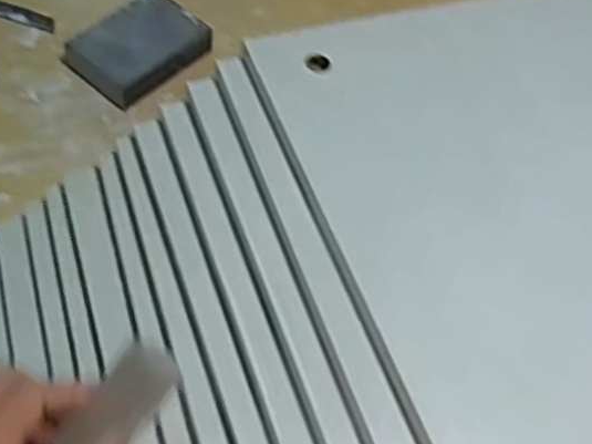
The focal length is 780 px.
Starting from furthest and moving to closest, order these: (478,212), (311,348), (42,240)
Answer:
(42,240) > (478,212) > (311,348)

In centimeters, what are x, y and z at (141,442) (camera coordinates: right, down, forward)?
(-7.8, 11.1, 38.7)

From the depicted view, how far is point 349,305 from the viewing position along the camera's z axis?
0.372m

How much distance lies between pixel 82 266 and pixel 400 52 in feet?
0.729

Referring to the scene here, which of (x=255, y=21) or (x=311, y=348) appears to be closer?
(x=311, y=348)

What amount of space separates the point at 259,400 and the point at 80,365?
11.6 centimetres

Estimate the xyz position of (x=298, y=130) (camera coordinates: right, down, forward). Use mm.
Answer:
(1, -49, 415)

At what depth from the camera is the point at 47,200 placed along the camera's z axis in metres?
0.478

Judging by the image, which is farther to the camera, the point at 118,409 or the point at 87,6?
the point at 87,6

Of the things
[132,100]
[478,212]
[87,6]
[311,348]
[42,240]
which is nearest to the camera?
[311,348]

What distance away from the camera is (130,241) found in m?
0.441

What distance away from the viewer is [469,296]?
1.356ft

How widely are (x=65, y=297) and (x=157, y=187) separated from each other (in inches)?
3.37

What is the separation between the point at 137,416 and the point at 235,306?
7.4cm

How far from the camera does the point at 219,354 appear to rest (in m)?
0.390

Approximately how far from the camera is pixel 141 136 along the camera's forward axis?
458mm

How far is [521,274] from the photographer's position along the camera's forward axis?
0.418 metres

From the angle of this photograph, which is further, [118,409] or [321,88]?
[321,88]

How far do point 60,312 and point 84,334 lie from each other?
28 mm

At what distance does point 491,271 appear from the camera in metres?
0.416

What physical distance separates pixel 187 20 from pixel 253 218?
274 mm

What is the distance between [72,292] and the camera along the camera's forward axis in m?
0.449

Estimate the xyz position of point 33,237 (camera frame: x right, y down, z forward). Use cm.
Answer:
(-16.5, 1.0, 47.7)
